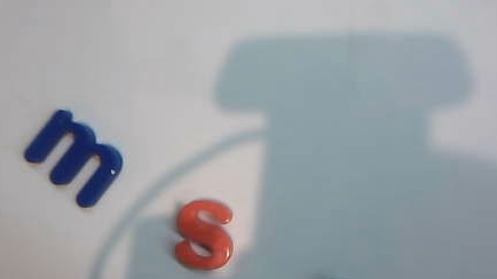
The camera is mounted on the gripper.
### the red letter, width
16 mm

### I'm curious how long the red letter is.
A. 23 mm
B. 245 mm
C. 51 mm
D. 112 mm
A

